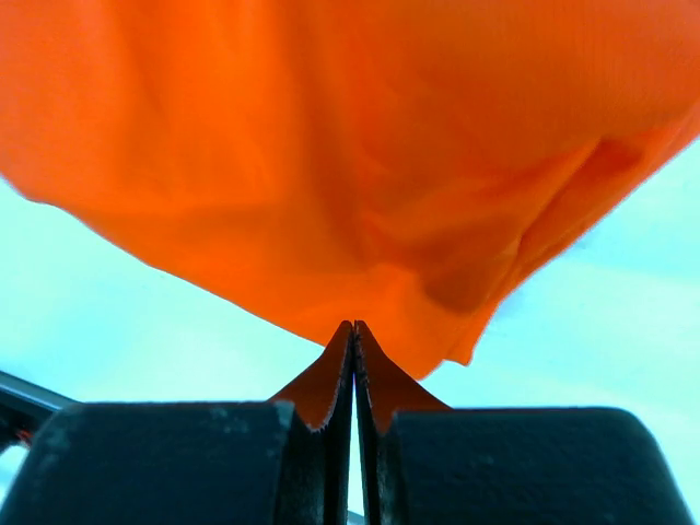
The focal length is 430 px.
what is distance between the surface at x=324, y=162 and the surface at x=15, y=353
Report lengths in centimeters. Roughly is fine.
About 38 centimetres.
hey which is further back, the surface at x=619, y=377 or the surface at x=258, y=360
The surface at x=258, y=360.
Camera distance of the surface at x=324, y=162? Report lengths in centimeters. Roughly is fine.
About 16 centimetres.
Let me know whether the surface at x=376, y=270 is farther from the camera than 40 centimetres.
No.
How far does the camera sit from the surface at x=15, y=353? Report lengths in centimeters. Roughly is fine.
About 38 centimetres.
